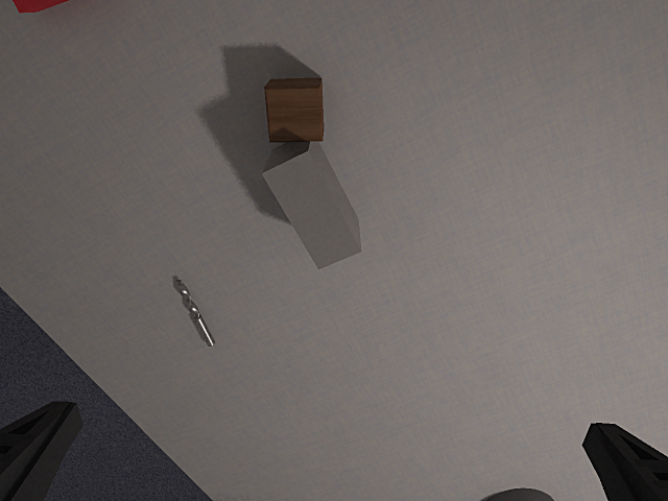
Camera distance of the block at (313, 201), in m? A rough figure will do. 0.30 metres
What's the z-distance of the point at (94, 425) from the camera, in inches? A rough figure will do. 66 inches
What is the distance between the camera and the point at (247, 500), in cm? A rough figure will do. 54 centimetres
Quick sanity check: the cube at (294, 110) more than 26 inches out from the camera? nope
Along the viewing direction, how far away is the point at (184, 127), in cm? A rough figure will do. 33 centimetres
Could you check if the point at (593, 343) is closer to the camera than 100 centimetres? yep
